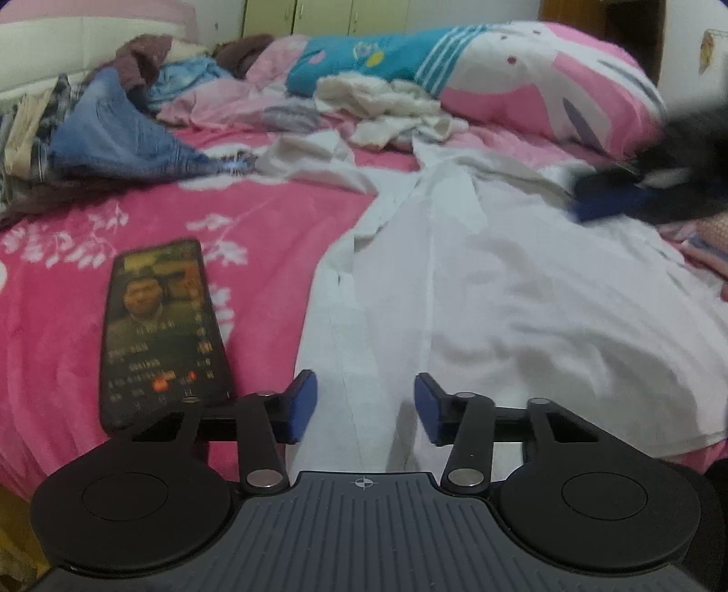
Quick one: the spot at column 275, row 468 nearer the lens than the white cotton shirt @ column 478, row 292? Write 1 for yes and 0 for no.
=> 1
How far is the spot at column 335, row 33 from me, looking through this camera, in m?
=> 1.595 m
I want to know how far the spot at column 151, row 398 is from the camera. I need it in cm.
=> 13.0 cm
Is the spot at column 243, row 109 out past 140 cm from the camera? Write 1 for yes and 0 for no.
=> 0
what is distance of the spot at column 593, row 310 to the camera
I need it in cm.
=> 25.7 cm
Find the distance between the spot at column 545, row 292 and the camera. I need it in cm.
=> 26.7 cm
